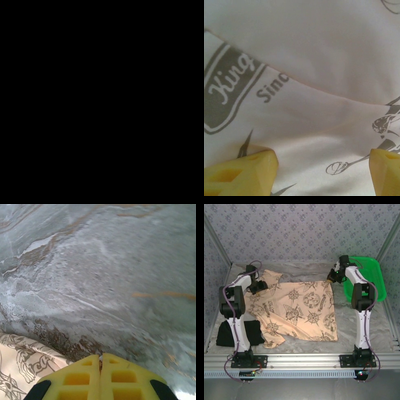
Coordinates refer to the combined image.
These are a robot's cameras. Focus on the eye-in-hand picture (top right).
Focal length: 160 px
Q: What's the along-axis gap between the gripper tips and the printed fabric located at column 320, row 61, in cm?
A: 1.7 centimeters along the approach axis.
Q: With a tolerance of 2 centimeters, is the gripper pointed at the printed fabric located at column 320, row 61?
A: No.
